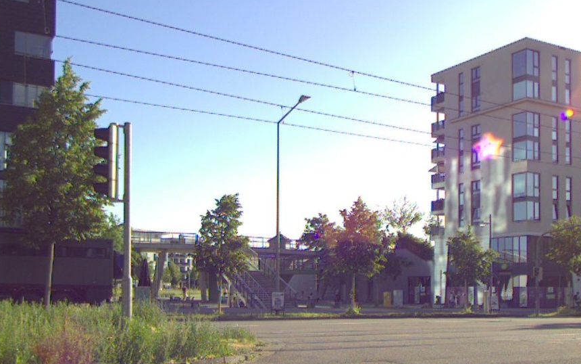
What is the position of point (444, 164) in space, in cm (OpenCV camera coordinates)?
(1692, -164, 7569)

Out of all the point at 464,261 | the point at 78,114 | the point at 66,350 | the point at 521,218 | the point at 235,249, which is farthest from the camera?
the point at 521,218

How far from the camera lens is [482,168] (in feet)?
234

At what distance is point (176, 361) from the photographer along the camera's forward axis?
9.76m

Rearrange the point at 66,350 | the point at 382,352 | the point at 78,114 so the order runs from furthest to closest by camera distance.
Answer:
the point at 78,114
the point at 382,352
the point at 66,350

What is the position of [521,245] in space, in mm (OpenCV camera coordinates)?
(22449, 6165, 66643)

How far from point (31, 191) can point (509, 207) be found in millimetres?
51908

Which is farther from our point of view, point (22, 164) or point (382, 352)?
point (22, 164)

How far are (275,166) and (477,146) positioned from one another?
141 ft

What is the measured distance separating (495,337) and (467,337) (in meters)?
0.80

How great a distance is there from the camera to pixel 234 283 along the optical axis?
5475 cm

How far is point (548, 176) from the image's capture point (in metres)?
68.6

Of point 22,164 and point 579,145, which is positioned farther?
point 579,145

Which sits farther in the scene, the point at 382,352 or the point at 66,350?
the point at 382,352

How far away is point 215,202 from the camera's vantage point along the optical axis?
3406 centimetres

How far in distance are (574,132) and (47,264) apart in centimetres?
5866

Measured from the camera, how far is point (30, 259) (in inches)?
1216

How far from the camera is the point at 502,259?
222 feet

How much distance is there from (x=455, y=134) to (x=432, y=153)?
3.64 m

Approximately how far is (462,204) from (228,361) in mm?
65349

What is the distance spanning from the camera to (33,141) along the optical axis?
29.0 meters

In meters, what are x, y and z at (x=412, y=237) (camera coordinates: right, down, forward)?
(14.29, 6.39, 79.80)

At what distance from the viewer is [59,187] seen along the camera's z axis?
2832 centimetres
